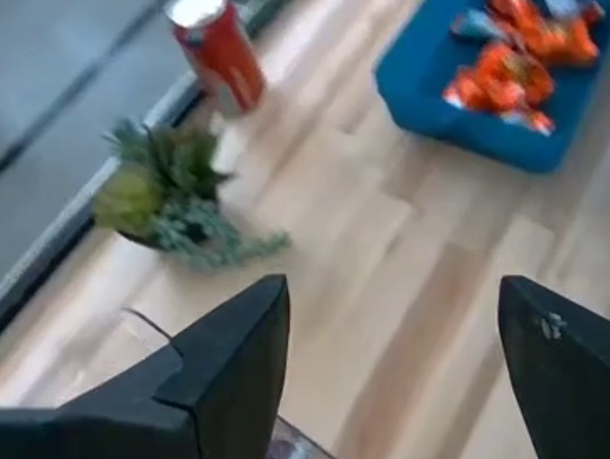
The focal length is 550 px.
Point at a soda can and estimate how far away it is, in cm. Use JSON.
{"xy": [203, 12], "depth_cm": 50.2}
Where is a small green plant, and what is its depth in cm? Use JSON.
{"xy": [154, 203], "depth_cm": 46.3}
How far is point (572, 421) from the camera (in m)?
0.08
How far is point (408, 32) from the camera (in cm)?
54.1
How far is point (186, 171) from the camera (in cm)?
45.0
